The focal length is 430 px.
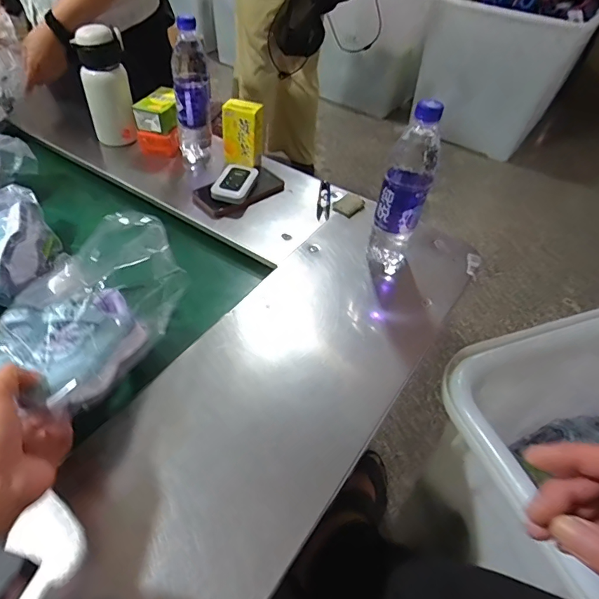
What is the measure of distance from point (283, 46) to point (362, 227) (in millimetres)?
1182

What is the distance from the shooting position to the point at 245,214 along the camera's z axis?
28.30 inches

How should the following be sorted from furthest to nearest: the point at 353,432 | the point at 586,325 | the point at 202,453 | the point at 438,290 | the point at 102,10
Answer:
the point at 102,10
the point at 586,325
the point at 438,290
the point at 353,432
the point at 202,453

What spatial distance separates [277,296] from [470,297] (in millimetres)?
1301

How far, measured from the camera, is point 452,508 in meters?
0.741

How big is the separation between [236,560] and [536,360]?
23.40 inches

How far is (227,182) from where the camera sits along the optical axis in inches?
28.88

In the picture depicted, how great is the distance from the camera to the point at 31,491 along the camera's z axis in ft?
0.991

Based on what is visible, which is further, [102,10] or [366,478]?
[102,10]

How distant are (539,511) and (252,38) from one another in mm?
1746

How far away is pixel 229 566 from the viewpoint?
37.0cm

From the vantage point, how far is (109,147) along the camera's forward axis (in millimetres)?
857

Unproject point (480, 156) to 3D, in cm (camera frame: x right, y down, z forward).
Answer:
(96.4, -76.8, 243.3)

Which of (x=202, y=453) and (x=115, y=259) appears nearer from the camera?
(x=202, y=453)

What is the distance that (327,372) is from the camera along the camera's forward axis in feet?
1.788

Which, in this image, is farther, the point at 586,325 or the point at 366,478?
the point at 586,325

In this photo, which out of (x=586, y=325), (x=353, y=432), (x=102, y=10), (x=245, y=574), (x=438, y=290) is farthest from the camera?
(x=102, y=10)

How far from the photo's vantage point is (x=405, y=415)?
1322 mm

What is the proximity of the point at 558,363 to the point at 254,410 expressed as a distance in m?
0.557

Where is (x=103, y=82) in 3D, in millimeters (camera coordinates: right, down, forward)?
(-355, -390, 768)

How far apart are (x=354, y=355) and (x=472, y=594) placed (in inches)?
11.03

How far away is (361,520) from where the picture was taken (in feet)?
1.962

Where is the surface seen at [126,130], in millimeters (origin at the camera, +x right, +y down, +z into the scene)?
(-337, -326, 825)
